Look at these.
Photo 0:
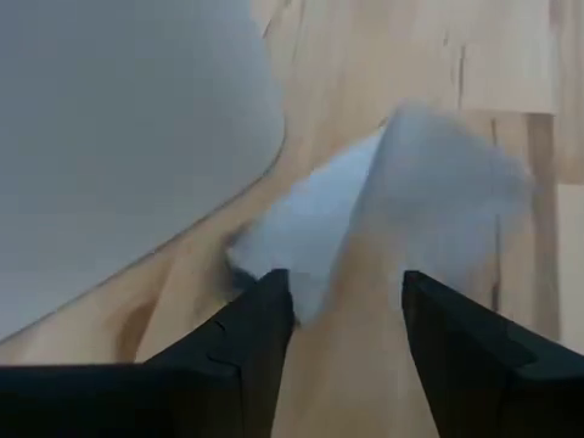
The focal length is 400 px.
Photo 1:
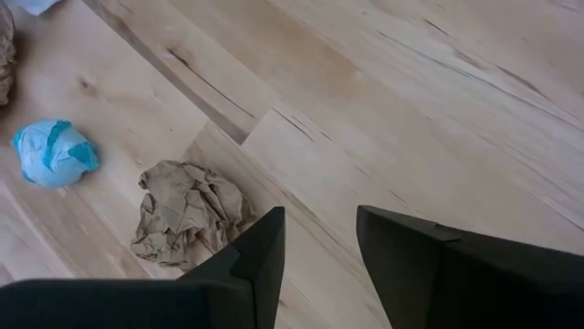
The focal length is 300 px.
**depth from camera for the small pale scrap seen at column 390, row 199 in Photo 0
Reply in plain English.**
14.1 centimetres, roughly.

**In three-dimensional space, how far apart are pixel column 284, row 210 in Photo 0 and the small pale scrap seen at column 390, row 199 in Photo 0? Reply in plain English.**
Roughly 3.9 centimetres.

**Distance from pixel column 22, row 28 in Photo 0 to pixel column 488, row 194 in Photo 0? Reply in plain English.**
About 13.7 centimetres.

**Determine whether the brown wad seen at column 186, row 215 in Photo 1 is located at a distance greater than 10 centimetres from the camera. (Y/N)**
Y

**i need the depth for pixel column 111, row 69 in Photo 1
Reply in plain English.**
Its depth is about 23.6 centimetres.

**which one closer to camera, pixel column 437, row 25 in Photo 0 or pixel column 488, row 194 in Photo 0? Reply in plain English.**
It looks like pixel column 488, row 194 in Photo 0 is nearer.

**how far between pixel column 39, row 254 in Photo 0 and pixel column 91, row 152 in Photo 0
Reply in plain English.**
Somewhere around 4.2 centimetres.

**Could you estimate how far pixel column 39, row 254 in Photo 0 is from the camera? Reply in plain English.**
13.0 centimetres, roughly.

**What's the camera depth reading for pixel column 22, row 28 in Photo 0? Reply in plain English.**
The camera is 8.6 centimetres from pixel column 22, row 28 in Photo 0.

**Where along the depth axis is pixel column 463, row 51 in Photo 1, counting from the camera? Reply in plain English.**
That's 16.8 centimetres.

